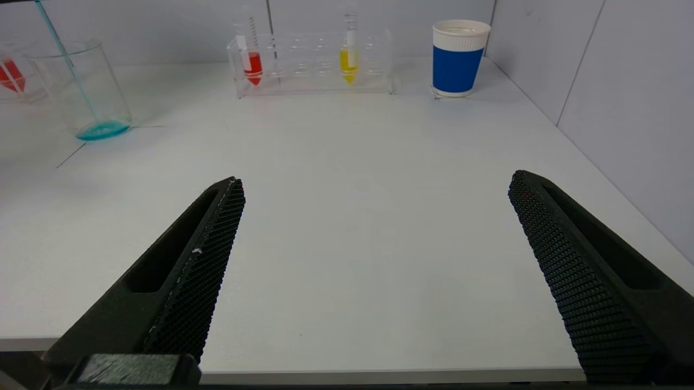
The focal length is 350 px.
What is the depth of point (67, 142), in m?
0.438
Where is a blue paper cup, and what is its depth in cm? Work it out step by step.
Pixel: (461, 36)
Endpoints: (433, 58), (480, 58)
Apparent span = 480 − 433 = 47 px
Physical span ≈ 6.3 cm
Depth = focal length × physical span ÷ apparent span = 350 × 6.3 ÷ 47 = 46.9 cm
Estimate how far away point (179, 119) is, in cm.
48.3
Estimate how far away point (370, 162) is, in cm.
38.6
